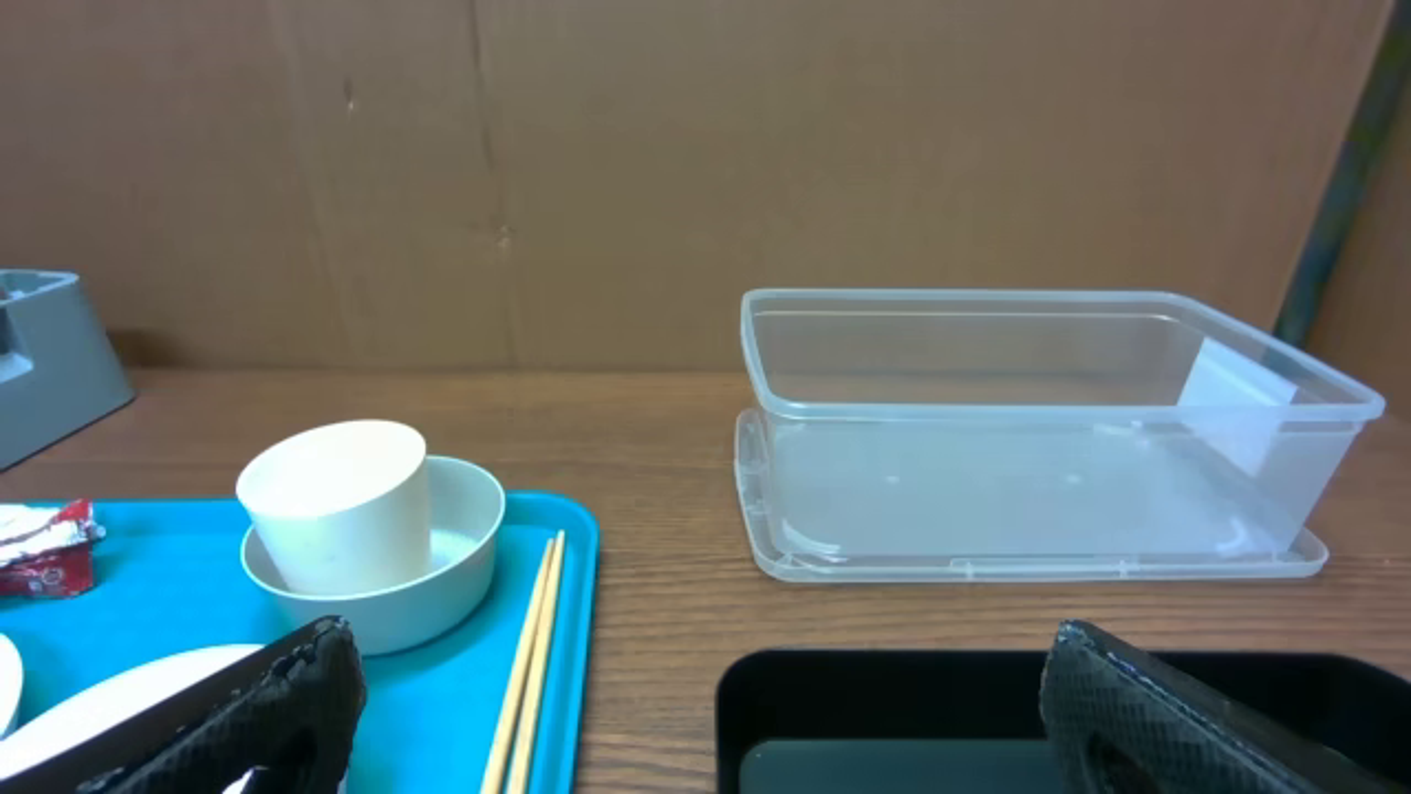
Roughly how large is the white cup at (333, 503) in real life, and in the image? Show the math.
Actual size ~ 8.0 cm
Endpoints: (327, 425), (341, 594)
Apparent size = sqrt((341 - 327)**2 + (594 - 425)**2) = 170 px
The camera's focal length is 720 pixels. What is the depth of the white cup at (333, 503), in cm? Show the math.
Distance from the camera = focal length * actual size / apparent size = 720 * 8.0 / 170 = 33.9 cm
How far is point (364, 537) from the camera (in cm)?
30.4
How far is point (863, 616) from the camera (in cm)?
36.3
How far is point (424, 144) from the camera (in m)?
0.56
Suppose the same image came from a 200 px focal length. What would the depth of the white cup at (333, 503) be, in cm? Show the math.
Distance from the camera = focal length * actual size / apparent size = 200 * 8.0 / 170 = 9.4 cm
